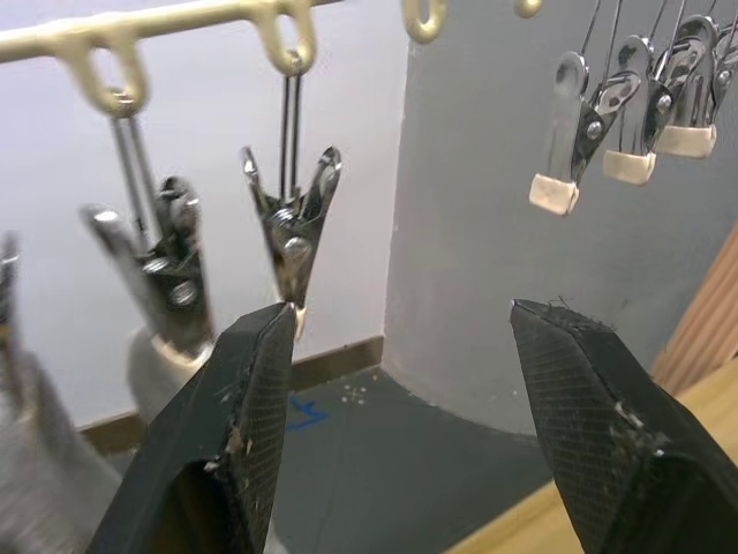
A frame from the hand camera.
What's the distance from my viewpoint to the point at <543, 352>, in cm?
Looks like 8.7 cm.

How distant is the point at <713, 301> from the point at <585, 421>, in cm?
That's roughly 41.5 cm.

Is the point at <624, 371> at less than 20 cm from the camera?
yep

